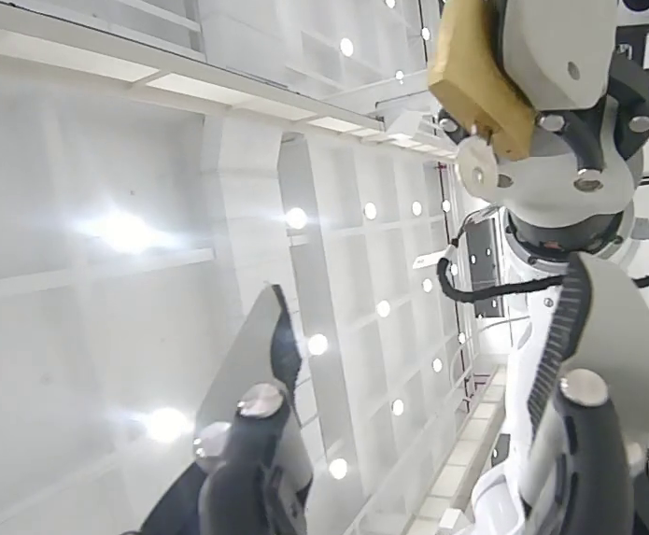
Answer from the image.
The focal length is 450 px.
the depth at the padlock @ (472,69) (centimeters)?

Around 12.3 cm.

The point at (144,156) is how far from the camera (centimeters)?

Roughly 356.9 cm.

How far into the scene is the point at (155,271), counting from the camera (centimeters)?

It's 356.6 cm away.

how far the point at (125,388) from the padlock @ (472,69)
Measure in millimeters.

roughly 3609 mm

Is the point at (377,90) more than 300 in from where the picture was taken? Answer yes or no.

No.

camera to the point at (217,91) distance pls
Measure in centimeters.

348.1 cm, roughly.

